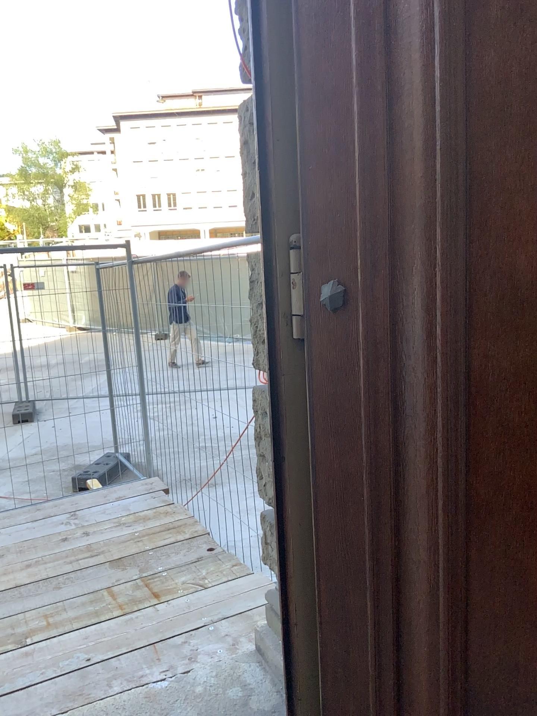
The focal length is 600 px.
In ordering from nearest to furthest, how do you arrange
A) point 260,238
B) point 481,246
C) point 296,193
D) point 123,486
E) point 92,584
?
point 481,246 → point 296,193 → point 260,238 → point 92,584 → point 123,486

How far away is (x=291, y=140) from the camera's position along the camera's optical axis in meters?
1.27

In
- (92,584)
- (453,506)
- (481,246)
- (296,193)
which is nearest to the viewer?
(481,246)

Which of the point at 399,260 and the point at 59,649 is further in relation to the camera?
the point at 59,649

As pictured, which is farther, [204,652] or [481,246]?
[204,652]

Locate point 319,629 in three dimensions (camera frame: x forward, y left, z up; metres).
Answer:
(1.46, -0.13, -0.68)

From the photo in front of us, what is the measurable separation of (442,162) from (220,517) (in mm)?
3767

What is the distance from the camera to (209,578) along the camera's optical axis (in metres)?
3.01

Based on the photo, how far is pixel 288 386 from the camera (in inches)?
53.5

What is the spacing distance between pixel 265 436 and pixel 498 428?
57 cm

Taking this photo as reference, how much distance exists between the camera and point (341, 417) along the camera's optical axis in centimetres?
126

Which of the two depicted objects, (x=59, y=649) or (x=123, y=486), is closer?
(x=59, y=649)

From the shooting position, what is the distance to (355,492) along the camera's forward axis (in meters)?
1.26

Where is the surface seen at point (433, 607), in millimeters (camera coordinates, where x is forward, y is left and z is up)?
(1168, -326, -503)

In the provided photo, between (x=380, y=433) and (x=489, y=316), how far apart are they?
0.33 m

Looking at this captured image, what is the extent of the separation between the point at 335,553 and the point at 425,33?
105 cm

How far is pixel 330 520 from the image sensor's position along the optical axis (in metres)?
1.33

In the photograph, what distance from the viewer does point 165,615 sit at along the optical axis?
2.69m

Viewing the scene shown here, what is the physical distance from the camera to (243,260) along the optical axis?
2.89 m

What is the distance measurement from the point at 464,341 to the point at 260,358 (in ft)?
1.65

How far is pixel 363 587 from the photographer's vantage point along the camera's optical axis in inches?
50.5

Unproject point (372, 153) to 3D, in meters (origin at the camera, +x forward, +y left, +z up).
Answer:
(1.13, -0.20, 0.37)

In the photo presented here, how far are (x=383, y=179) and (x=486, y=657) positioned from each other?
928 mm
